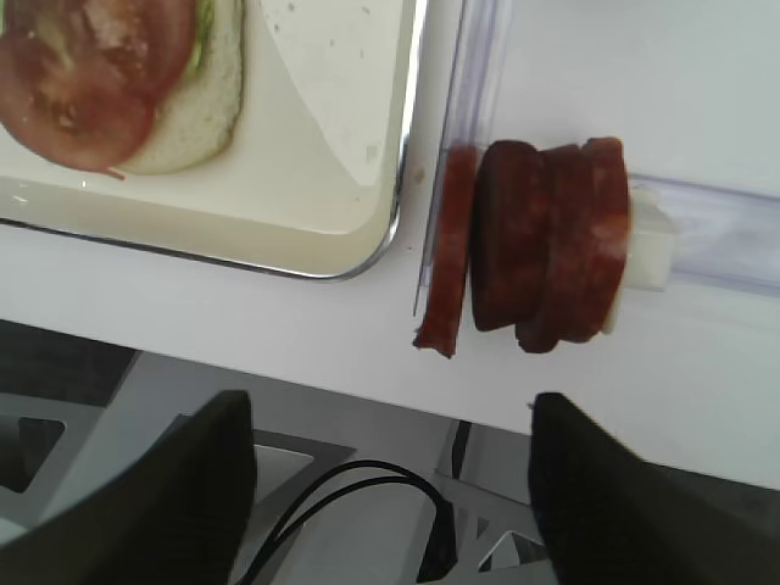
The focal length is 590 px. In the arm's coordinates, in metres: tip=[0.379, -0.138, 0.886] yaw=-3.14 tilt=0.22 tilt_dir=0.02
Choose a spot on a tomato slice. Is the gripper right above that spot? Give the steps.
Tomato slice: pixel (71, 112)
Spot straight below the gripper: (432, 326)
Offset right in the picture ≈ -0.136 m
Offset up in the picture ≈ 0.047 m
Picture right, in the arm's axes = (cos(yaw), sin(yaw)) = (cos(-3.14), sin(-3.14)) = (-1.000, -0.002)
Picture up, in the arm's axes = (-sin(yaw), cos(yaw)) = (0.002, -1.000)
Move = offset right × picture right + offset up × picture up = -0.136 × (-1.000, -0.002) + 0.047 × (0.002, -1.000) = (0.136, -0.047) m
New position = tip + move = (0.379, -0.138) + (0.136, -0.047) = (0.515, -0.185) m
Length of the move = √(0.136² + (-0.047)²) = 0.144 m
Lined up (within 0.02 m)? 0.144 ≥ 0.02, so no
